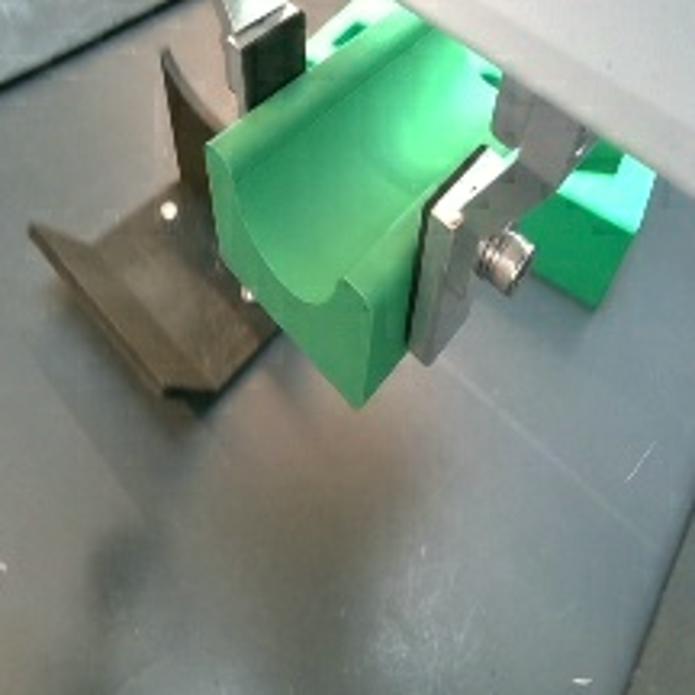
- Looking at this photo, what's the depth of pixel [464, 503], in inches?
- About 9.8in.
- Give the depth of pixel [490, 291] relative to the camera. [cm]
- About 31.9cm.
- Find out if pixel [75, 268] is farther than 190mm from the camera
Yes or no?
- Yes.
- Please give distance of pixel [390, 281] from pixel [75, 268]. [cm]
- About 21.0cm.
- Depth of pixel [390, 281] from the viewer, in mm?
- About 119mm.
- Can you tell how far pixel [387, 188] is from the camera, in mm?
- About 158mm.
